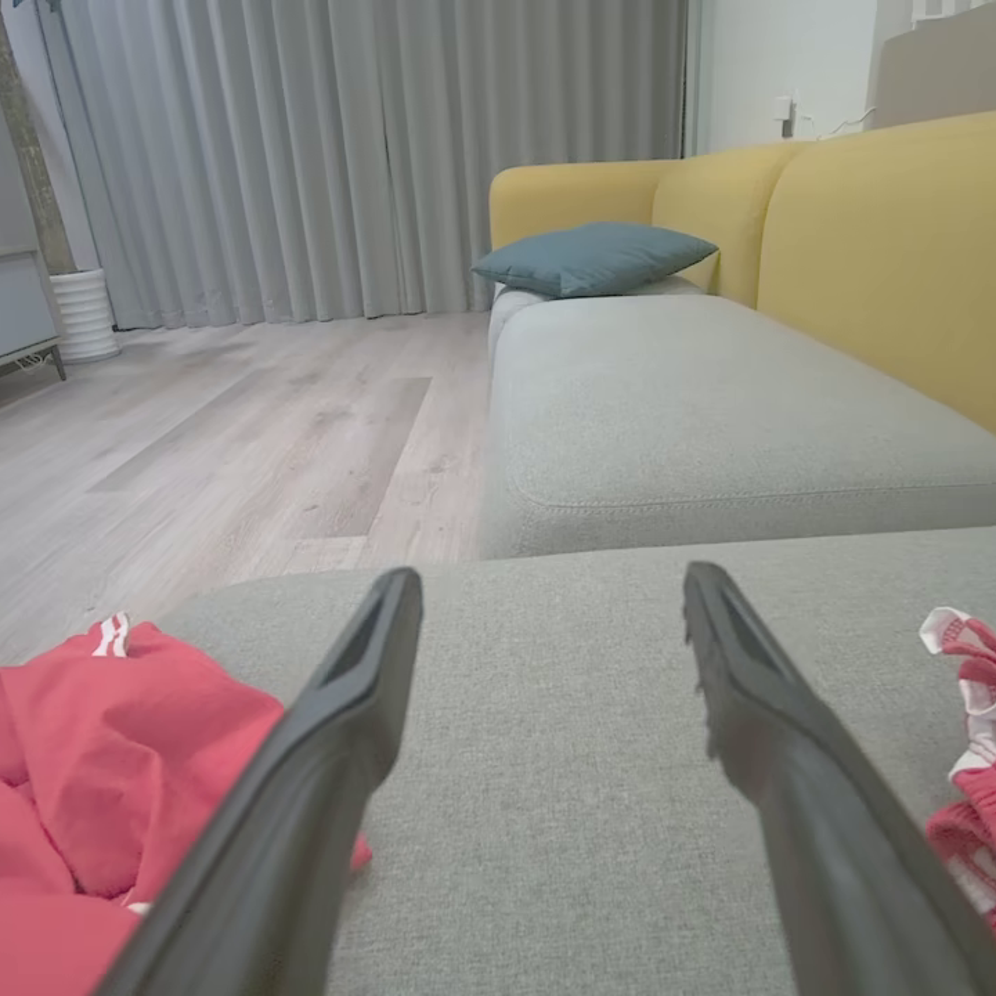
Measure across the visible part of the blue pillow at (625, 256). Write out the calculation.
Physical span ≈ 64.7 cm
Edge pixels: (473, 269), (716, 249)
Span in pixels = sqrt((716 - 473)^2 + (269 - 249)^2) = 244 px
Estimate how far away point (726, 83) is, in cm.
261.4
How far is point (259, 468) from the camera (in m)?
1.652
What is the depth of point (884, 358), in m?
1.014
